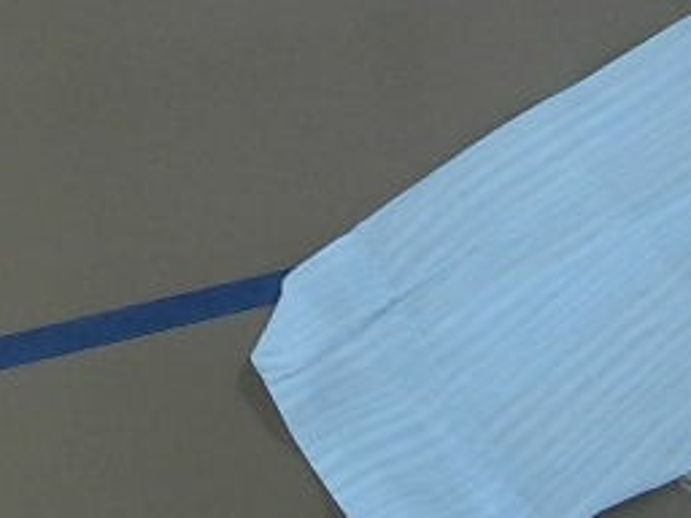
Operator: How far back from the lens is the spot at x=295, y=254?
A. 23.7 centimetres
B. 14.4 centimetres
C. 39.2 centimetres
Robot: C.
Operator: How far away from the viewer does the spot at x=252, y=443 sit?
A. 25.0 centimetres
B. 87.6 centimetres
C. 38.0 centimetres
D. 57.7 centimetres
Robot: C.
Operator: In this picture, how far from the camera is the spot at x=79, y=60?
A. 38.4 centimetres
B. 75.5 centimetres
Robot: A.
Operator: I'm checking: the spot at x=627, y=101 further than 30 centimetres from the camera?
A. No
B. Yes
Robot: B.
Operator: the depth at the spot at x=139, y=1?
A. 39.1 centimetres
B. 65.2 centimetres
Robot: A.
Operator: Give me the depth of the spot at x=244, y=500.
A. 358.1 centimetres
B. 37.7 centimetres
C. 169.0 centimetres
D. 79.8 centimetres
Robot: B.
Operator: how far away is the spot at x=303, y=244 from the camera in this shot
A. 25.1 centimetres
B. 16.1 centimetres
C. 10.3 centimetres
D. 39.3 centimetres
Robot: D.
